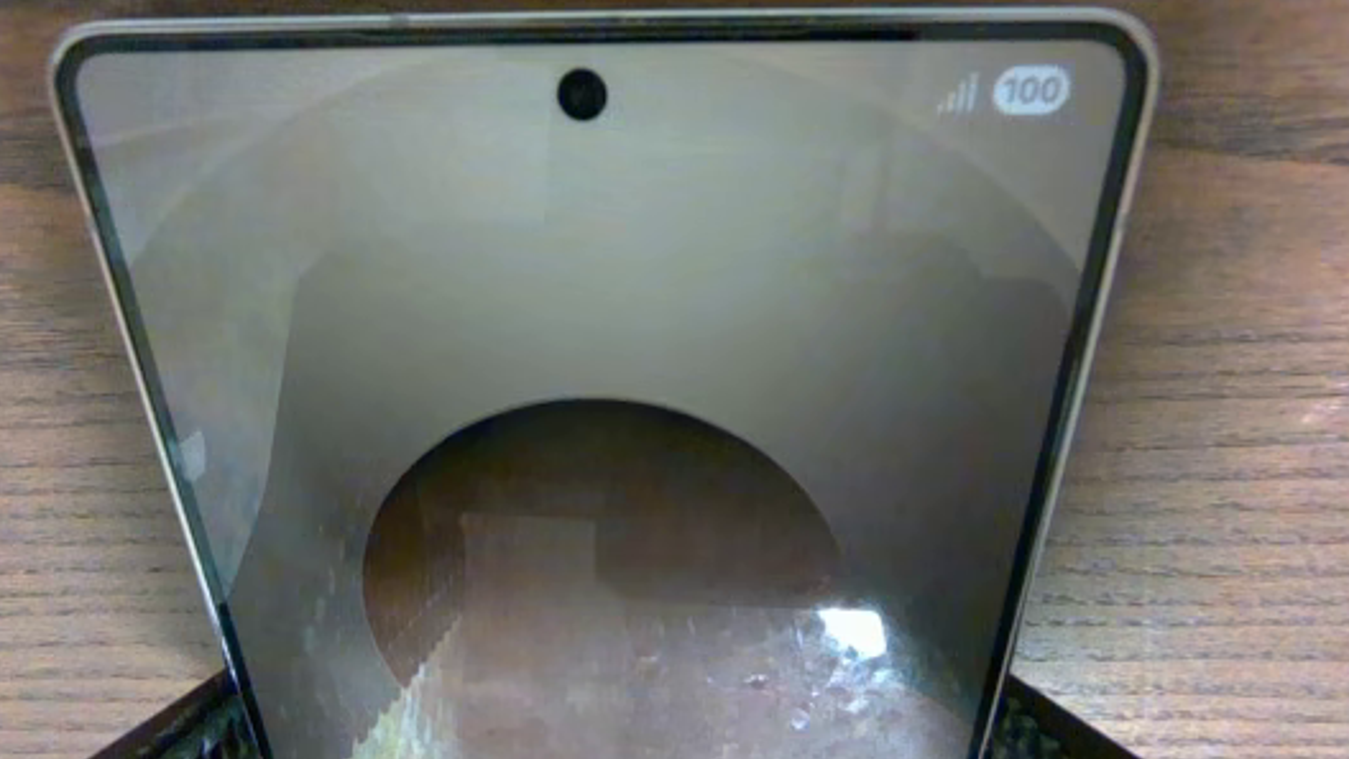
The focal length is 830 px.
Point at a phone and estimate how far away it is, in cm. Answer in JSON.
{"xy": [611, 292], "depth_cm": 6.5}
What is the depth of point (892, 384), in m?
0.068
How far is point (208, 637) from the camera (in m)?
0.090
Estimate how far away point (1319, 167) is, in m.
0.066
